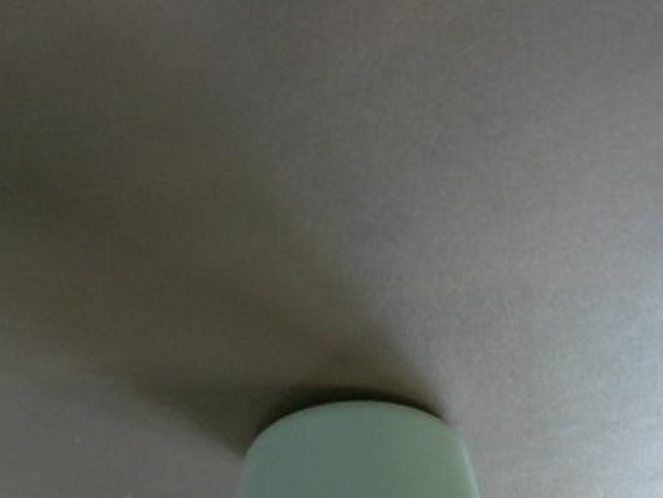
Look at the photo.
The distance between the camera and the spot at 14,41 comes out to 0.123 metres.
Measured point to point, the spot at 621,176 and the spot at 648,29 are 0.031 metres apart.
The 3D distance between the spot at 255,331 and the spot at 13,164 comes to 0.060 metres.
